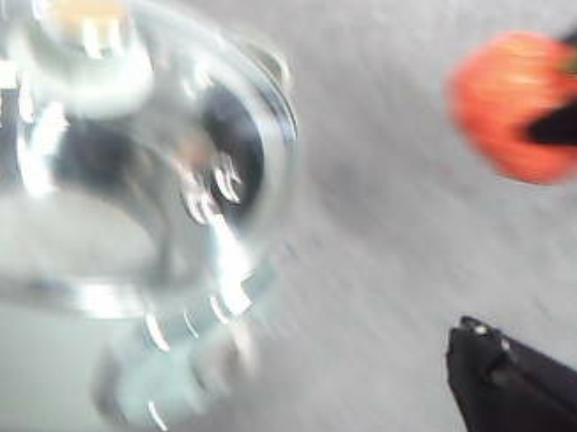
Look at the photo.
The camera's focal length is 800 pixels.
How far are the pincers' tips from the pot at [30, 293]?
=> 20.5 cm
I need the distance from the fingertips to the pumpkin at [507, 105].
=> 34.1 cm
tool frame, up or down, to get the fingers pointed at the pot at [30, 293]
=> down
